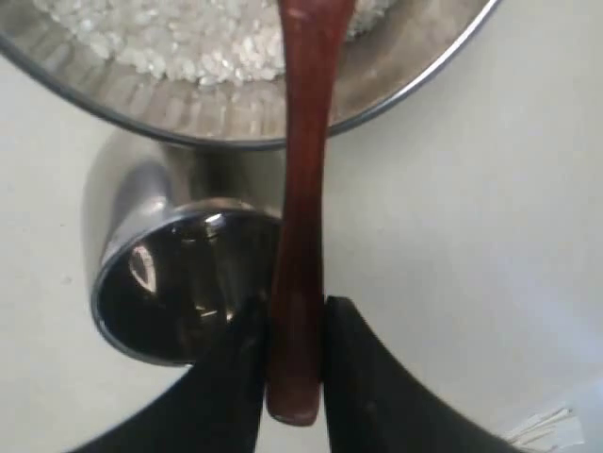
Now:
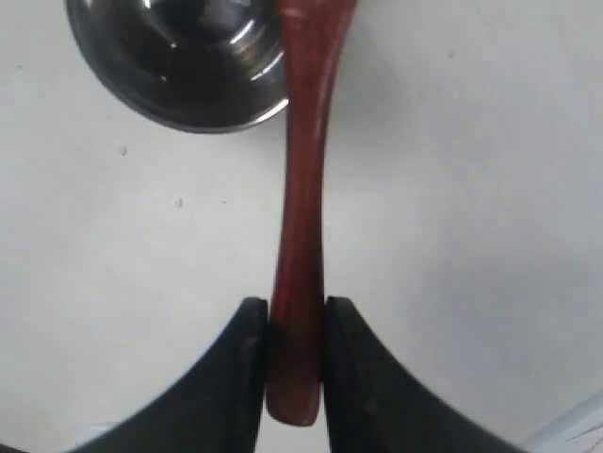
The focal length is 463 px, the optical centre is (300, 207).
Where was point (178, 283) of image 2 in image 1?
[89, 386]
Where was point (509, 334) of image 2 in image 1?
hidden
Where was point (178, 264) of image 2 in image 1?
[93, 371]
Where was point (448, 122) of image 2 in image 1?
[365, 276]
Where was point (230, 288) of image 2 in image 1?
[140, 390]
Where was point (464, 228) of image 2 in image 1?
hidden
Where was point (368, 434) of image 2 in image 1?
on the gripper
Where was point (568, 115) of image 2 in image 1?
[456, 277]
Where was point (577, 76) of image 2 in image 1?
[468, 253]
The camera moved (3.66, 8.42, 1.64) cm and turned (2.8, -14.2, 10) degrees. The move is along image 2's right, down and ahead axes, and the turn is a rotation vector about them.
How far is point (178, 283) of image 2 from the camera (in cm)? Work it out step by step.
In image 1: (89, 386)
Lens distortion: small
With the camera's turn undone = (89, 386) rotated by (-2.8, 14.2, -10) degrees = (246, 422)
Shift in y = 422 - 283 = 139 px
Pixels from centre = 422 - 207 = 215 px
Depth = (focal length * move down - pixels from centre * move ahead) / shift = (463 * 8.42 - 215 * 1.64) / 139 = (3898.46 - 352.6) / 139 = 3545.86 / 139 = 25.5 cm
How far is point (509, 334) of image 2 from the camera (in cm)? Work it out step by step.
In image 1: hidden, so can't triangulate
Depth ≈ 33.7 cm
